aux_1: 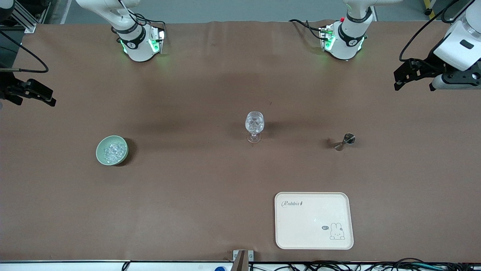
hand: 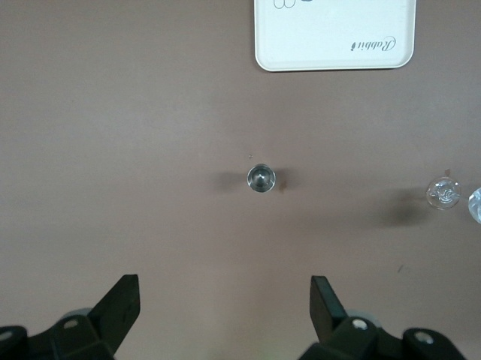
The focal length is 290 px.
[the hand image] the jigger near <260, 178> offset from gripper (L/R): 0.044m to the right
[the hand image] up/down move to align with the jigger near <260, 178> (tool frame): 0.036m up
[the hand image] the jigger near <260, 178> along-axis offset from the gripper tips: 0.409m
